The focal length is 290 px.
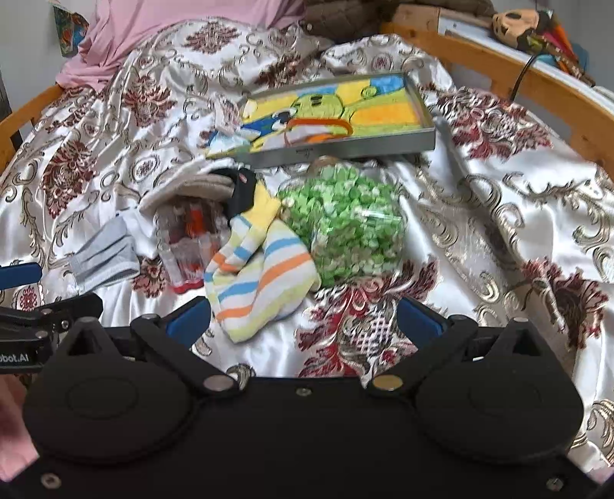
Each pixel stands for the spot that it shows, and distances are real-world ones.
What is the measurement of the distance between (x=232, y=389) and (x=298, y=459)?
2.2 centimetres

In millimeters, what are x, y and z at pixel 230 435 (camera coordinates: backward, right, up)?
(-42, -14, -33)

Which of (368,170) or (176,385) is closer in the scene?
(176,385)

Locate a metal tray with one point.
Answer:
(344, 147)

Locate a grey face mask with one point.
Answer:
[104, 252]

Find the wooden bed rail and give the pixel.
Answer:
(537,88)

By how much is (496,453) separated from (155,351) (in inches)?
3.27

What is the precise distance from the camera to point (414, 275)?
268mm

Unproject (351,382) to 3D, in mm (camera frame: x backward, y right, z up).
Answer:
(-59, 10, -30)

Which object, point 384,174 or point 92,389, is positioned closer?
point 92,389

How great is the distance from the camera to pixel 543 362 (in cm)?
5.2

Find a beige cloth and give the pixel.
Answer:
(191,188)

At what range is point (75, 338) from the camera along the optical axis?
0.065 metres

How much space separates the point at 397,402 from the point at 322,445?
1.9cm

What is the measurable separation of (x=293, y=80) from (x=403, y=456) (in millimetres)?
886

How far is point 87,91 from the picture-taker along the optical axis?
2.188 ft

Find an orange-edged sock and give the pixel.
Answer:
(314, 128)

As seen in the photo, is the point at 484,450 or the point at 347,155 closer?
the point at 484,450

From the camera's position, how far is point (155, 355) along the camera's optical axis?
6.6 centimetres

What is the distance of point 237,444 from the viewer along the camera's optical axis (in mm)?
40

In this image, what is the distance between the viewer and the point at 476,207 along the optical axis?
0.323m

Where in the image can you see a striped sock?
(257,276)

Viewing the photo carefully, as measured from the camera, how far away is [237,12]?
33.71 inches
